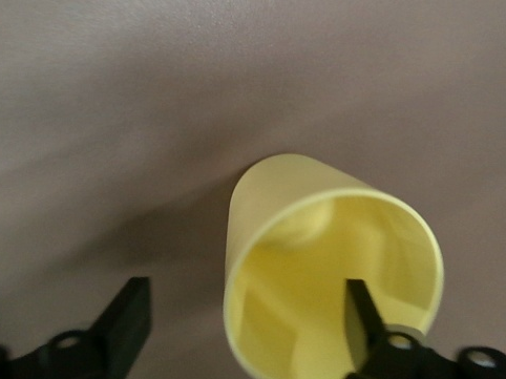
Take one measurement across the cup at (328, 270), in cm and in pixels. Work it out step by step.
Physical span: about 7.6 cm
Opposite edges: (225, 270), (443, 270)
Span in pixels = 443 - 225 = 218 px
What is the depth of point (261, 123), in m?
0.192
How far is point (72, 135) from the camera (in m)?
0.175
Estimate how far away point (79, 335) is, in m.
0.112
